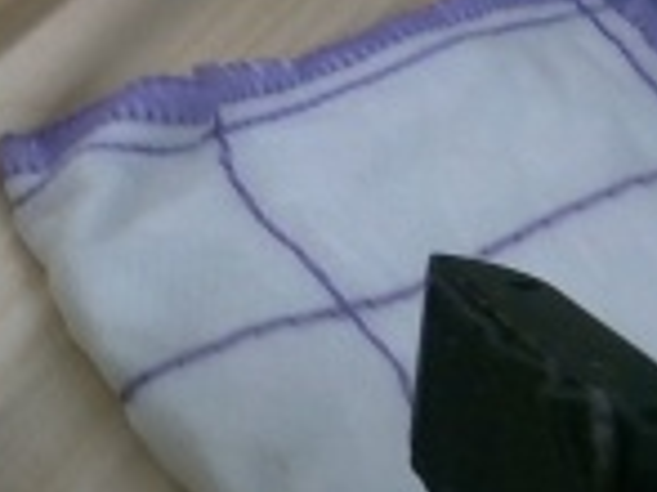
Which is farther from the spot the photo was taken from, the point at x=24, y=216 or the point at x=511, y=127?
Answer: point at x=511, y=127
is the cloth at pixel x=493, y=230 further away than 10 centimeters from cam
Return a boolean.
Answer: True
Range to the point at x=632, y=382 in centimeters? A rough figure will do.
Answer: 8
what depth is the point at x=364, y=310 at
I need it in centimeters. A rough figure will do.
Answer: 16
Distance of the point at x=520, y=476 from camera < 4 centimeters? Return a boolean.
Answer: False
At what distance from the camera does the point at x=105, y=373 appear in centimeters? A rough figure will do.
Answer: 14
